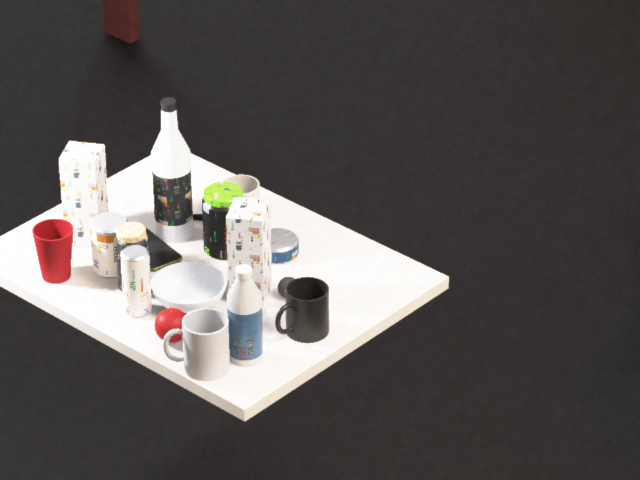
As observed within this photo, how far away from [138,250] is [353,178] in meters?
1.88

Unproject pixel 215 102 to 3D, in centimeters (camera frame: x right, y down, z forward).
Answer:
(-28.6, -37.6, 680.5)

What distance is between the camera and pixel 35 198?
251.72 inches

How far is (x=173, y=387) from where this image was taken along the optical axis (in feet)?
18.71

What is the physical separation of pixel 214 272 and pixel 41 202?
5.588ft

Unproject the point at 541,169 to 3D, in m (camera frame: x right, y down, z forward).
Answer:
(0.578, -0.184, 6.497)

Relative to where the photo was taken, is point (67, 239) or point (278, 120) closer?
point (67, 239)

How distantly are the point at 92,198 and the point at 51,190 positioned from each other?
5.295ft

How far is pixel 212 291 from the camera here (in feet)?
15.59

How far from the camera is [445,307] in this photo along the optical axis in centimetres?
596.6

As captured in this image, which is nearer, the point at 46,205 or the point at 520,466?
the point at 520,466

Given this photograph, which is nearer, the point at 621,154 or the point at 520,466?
the point at 520,466

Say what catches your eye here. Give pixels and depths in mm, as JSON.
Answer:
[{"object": "can", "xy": [136, 281], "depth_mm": 4651}, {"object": "bowl", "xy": [188, 286], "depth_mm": 4773}]

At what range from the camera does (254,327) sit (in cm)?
452.1

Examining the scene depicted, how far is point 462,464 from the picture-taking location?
17.899 feet

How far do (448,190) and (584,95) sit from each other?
629 mm

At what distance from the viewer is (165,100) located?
4786 millimetres

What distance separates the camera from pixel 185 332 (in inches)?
176.80
